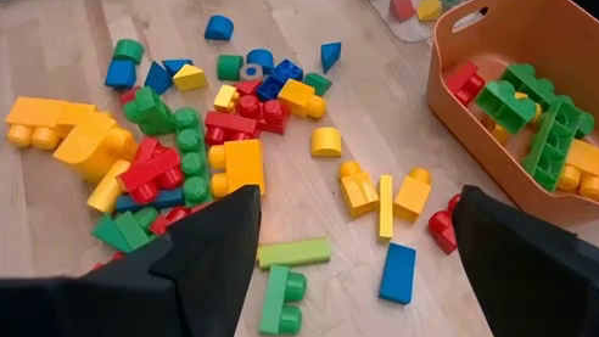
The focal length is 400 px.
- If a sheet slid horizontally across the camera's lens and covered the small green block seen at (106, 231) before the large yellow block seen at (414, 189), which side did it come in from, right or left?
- left
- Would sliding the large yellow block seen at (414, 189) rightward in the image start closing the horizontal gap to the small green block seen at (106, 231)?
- no
